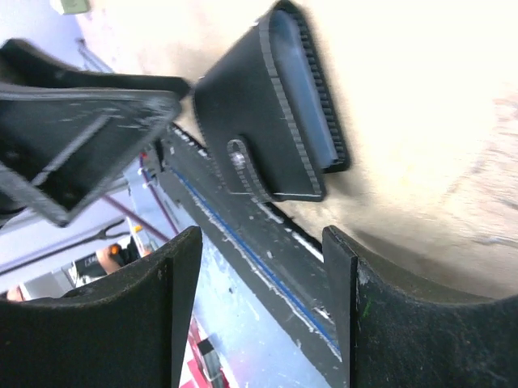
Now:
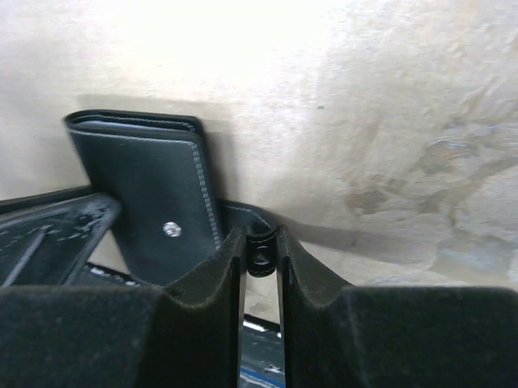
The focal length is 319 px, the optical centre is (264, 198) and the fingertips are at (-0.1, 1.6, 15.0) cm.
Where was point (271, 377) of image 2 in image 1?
[318, 319]
